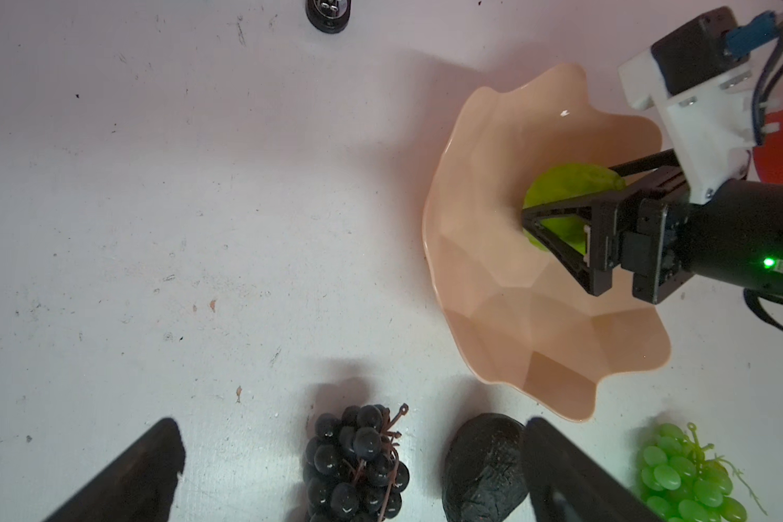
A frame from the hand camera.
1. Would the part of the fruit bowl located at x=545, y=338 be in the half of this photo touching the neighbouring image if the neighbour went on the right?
yes
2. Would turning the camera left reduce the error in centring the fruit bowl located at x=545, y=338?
no
